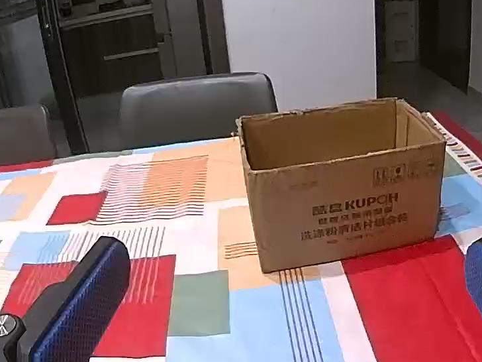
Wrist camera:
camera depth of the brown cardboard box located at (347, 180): 44.3 cm
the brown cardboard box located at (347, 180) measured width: 22.9 cm
